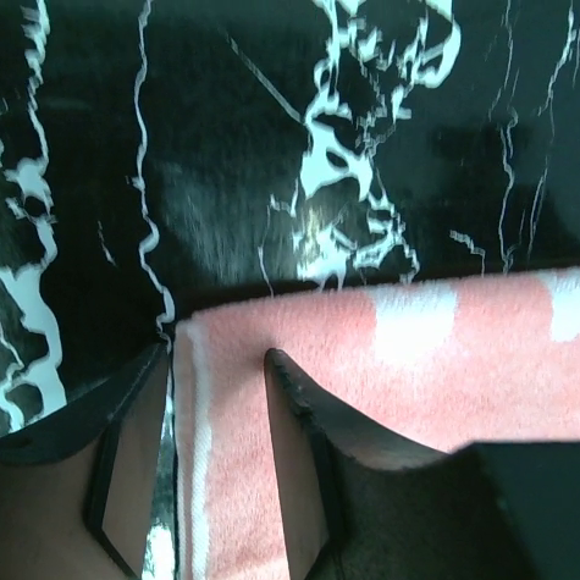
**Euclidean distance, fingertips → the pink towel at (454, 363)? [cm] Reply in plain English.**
From the fingertips, the distance to the pink towel comes to 10.2 cm.

